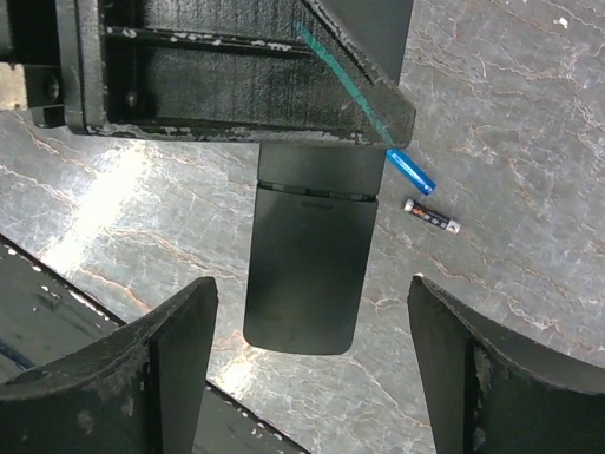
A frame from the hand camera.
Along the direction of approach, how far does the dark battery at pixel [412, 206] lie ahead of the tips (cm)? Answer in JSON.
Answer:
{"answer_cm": 13.0}
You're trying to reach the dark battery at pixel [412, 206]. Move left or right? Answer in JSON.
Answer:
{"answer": "right"}
